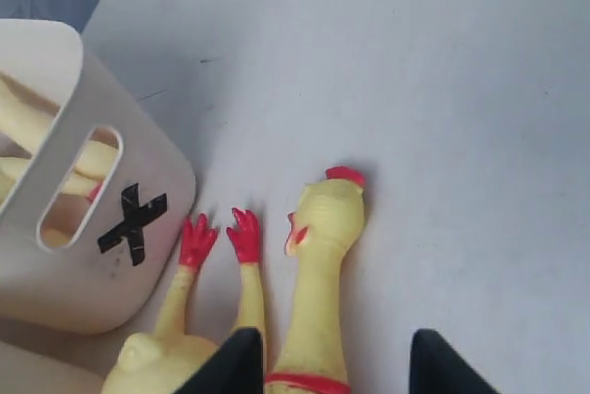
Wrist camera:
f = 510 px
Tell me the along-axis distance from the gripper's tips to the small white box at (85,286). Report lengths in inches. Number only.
7.3
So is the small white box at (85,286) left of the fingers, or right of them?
left
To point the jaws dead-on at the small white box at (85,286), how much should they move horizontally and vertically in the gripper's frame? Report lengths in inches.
6.1 left / 3.0 down
